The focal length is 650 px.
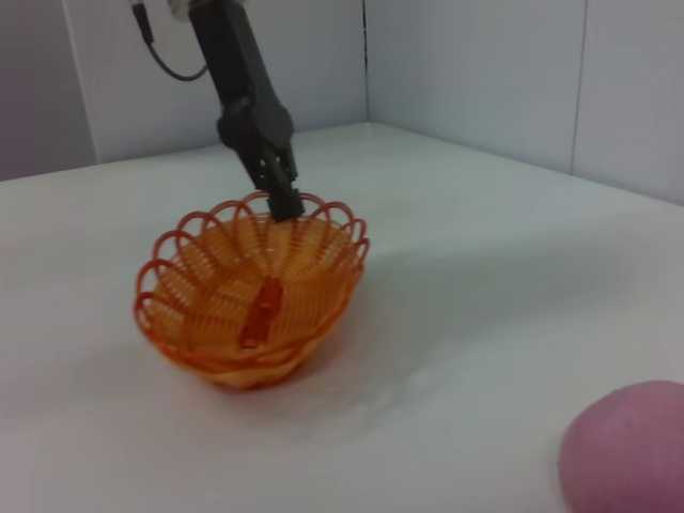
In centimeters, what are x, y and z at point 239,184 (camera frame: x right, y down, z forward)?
(-11.8, -7.9, 69.7)

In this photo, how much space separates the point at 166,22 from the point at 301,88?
7.92 inches

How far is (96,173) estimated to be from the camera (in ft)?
2.53

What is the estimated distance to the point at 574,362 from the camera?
341mm

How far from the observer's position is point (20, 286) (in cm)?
47.3

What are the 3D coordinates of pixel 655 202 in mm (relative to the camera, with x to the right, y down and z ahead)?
(264, -48, 564)

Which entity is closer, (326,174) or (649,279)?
(649,279)

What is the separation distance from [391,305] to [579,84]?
34.6 centimetres

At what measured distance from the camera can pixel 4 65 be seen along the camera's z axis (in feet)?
2.98

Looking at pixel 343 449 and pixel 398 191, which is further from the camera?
pixel 398 191

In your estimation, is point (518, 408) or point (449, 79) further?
point (449, 79)

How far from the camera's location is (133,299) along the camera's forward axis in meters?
0.44

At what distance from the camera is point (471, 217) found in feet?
1.82

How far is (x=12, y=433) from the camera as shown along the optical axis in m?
0.31

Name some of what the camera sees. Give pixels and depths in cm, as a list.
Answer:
- peach (631, 449): 21.7 cm
- basket (252, 294): 40.3 cm

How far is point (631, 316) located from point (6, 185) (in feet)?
2.21

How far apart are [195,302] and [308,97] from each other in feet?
1.99

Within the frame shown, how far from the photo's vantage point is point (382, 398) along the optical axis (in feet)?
1.05
